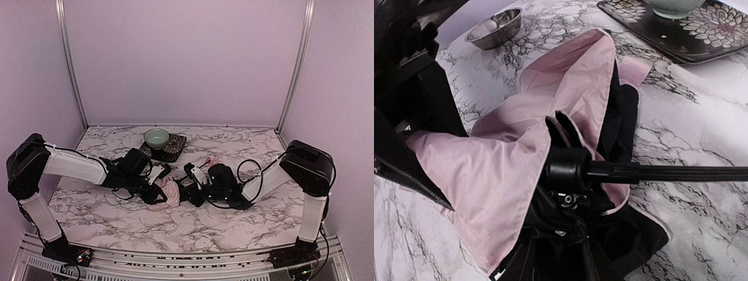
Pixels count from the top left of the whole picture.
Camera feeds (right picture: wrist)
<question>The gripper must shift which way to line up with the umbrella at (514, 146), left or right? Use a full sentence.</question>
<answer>Relative to the end effector, the umbrella at (514, 146) falls on the left.</answer>
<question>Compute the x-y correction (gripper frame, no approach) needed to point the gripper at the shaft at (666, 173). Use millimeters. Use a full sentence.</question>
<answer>The alignment correction needed for the shaft at (666, 173) in the gripper's own frame is 44 millimeters right and 43 millimeters up.</answer>
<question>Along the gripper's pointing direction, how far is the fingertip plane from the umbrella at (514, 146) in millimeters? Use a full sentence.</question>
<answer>The remaining forward travel before the fingers are even with the umbrella at (514, 146) is 18 millimeters.</answer>
